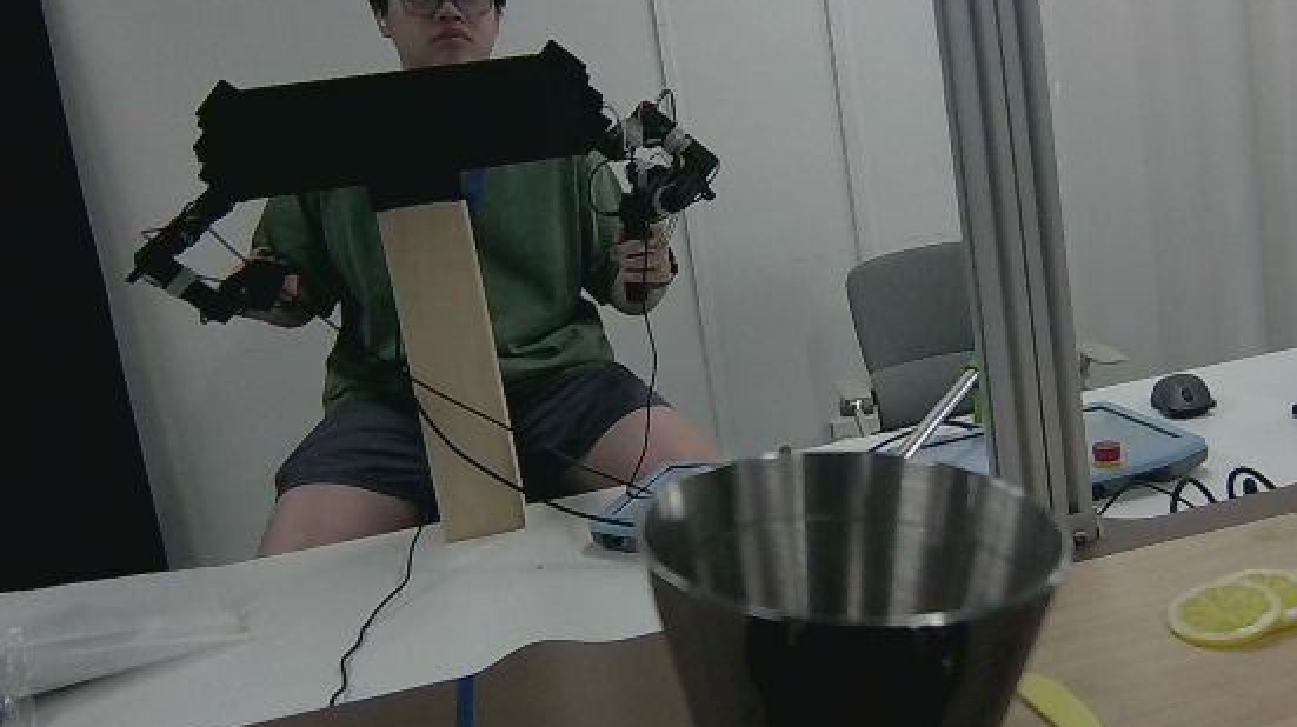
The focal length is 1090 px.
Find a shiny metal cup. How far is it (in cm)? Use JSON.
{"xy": [796, 683], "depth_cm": 18.6}
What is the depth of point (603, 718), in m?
0.62
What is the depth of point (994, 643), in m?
0.19
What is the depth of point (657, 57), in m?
2.56
